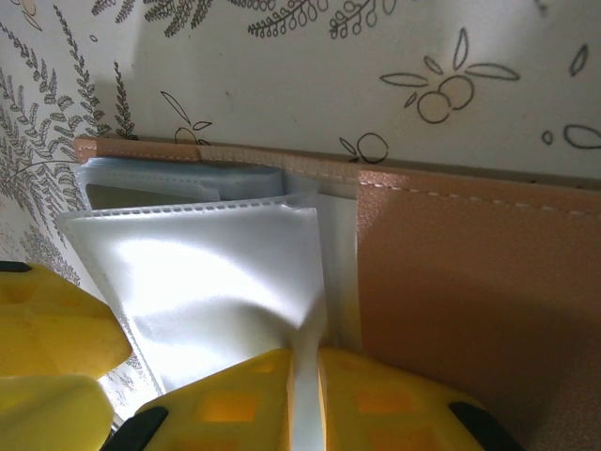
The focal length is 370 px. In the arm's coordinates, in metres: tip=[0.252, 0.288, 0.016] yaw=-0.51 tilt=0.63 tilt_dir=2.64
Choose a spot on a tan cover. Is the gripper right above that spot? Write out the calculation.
Tan cover: pixel (470, 272)
Spot straight below the gripper: (307, 365)
Error right in the picture ≈ 0.032 m
Error up in the picture ≈ 0.039 m
Picture right, in the arm's axes = (cos(yaw), sin(yaw)) = (cos(-0.51), sin(-0.51)) = (0.873, -0.488)
Picture up, in the arm's axes = (-sin(yaw), cos(yaw)) = (0.488, 0.873)
Move = error right × picture right + error up × picture up = 0.032 × (0.873, -0.488) + 0.039 × (0.488, 0.873) = (0.047, 0.018) m
New position = tip + move = (0.252, 0.288) + (0.047, 0.018) = (0.299, 0.306) m
Length of the move = √(0.047² + 0.018²) = 0.050 m
Lined up (within 0.02 m)? 0.050 ≥ 0.02, so no
